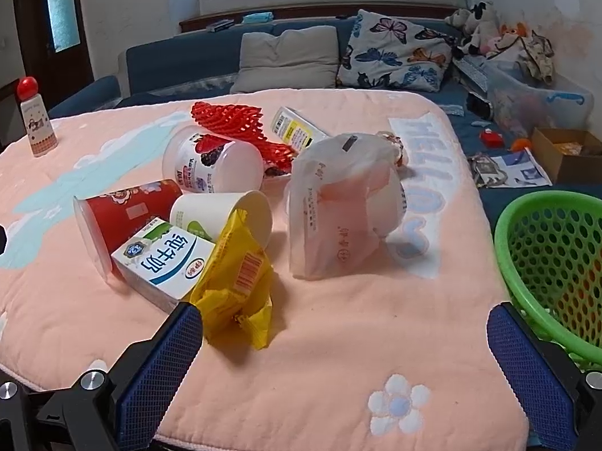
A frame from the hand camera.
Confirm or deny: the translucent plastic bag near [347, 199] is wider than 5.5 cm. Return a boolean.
true
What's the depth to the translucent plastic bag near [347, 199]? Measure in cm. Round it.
Maybe 28 cm.
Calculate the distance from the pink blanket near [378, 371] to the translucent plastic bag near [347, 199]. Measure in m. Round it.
Close to 0.13 m.
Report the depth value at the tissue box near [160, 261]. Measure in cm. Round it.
27 cm or so.
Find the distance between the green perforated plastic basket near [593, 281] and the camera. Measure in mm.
Looks like 422 mm.
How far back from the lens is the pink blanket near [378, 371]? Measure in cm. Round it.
The pink blanket near [378, 371] sits about 23 cm away.
